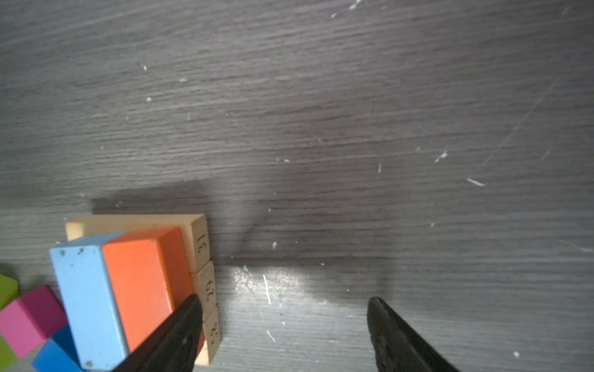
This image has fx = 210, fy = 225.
> To get farther from the light blue bar at pixel x=77, y=257, which way should the gripper slide sideways in the camera's view, left or right?
right
> Which side of the photo is the dark blue block at pixel x=56, y=358 on, right or left?
left
> Which way should the camera pan to bring the dark blue block at pixel x=56, y=358 to the middle of the frame: left or right?
left
